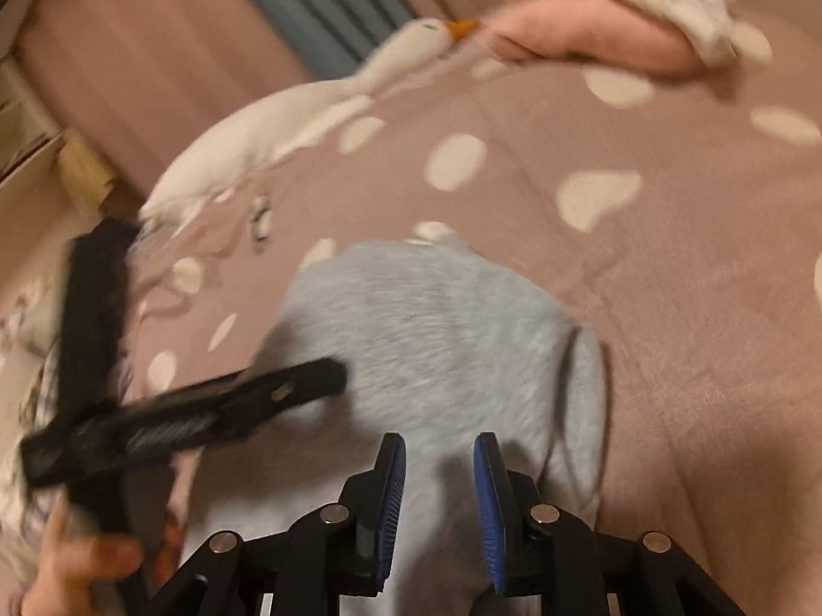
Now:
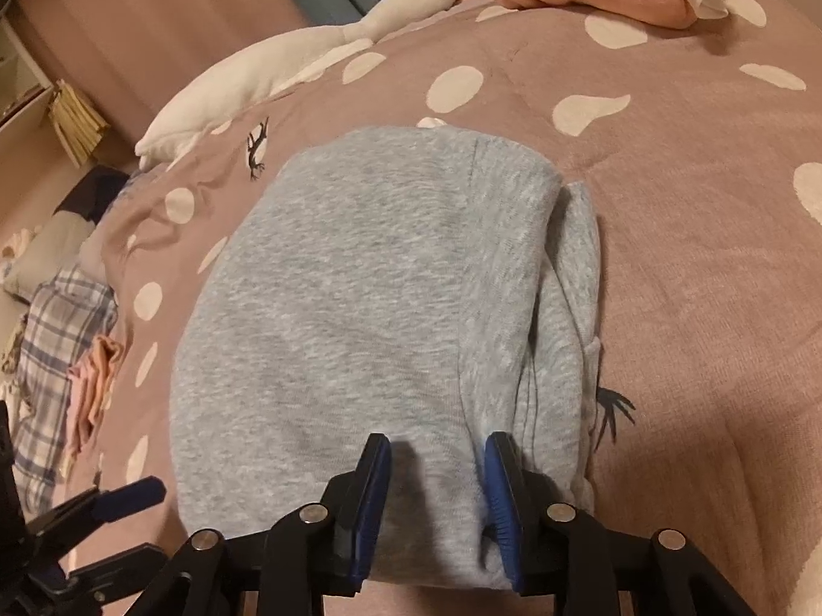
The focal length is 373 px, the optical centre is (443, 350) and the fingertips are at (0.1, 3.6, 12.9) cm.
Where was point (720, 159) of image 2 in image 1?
[740, 257]
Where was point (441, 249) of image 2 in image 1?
[452, 395]
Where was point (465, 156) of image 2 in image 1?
[471, 287]
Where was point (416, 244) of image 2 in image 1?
[425, 388]
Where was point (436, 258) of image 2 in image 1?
[448, 405]
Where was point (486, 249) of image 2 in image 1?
[497, 401]
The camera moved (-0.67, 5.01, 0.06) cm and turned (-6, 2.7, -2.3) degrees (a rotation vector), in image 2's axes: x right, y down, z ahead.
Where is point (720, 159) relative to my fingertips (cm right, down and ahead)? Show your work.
Same point in image 1: (740, 257)
Lens distortion: too large to triangulate
Depth by eye ≈ 14.5 cm
Right of the camera ≈ 15.6 cm
Down from the camera ≈ -10.7 cm
Offset = (right, down, depth) - fingertips = (15.6, -10.7, 14.5) - (0.1, 3.6, 12.9) = (15.5, -14.3, 1.6) cm
Is that point where the fingertips would close? no
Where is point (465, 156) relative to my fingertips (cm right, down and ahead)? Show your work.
Same point in image 1: (471, 287)
Lens distortion: too large to triangulate
Depth by eye ≈ 15.1 cm
Right of the camera ≈ 1.0 cm
Down from the camera ≈ -8.7 cm
Offset = (right, down, depth) - fingertips = (1.0, -8.7, 15.1) - (0.1, 3.6, 12.9) = (0.9, -12.3, 2.2) cm
Is that point where the fingertips would close? no
